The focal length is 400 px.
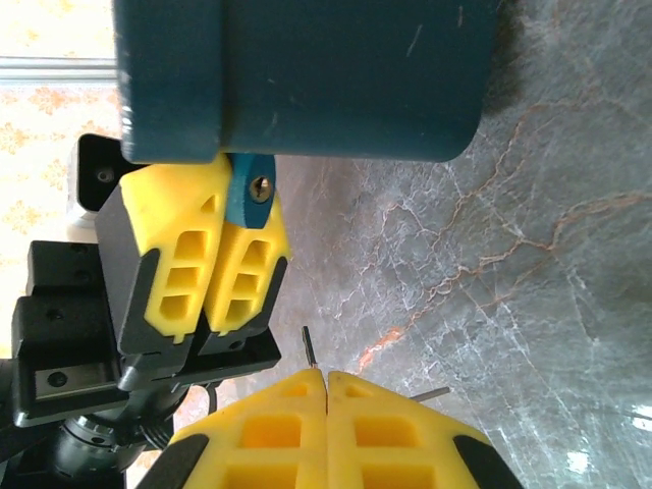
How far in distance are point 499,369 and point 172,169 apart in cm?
11.8

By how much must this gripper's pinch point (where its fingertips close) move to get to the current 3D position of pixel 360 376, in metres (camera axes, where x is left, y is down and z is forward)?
(-0.015, 0.035, 0.114)

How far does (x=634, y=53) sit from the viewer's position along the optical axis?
0.073 m

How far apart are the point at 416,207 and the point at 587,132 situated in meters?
0.063

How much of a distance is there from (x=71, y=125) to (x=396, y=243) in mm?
778

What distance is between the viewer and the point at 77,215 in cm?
18.2

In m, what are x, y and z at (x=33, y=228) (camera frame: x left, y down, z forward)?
(0.502, -0.021, 0.666)

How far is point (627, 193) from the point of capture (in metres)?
0.078

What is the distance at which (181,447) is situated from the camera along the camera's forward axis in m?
0.061

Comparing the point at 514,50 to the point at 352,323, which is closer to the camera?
the point at 514,50

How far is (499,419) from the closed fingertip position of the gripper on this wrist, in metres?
0.061

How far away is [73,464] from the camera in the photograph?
197 mm

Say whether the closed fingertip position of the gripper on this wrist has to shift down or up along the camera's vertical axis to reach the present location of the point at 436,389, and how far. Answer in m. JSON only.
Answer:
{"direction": "down", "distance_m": 0.020}

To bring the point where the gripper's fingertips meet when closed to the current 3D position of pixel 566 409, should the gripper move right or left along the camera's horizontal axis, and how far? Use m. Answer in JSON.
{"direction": "right", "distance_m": 0.059}

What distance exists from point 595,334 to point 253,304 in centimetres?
11.1

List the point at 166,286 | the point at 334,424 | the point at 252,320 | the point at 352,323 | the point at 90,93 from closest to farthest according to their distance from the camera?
the point at 334,424 → the point at 166,286 → the point at 252,320 → the point at 352,323 → the point at 90,93

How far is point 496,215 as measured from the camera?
10.9cm

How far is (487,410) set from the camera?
0.125m

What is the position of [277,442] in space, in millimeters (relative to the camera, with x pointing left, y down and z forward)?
(10, 37, 73)

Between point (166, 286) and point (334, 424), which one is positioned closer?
point (334, 424)

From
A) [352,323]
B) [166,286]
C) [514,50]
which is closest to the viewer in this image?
[514,50]

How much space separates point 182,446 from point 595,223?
0.090 meters

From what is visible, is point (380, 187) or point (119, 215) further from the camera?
point (380, 187)

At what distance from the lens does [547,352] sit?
101 millimetres

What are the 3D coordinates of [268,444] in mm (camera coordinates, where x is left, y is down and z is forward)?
(11, 38, 73)

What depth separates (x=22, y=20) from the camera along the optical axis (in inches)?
24.17

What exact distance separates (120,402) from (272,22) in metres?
0.145
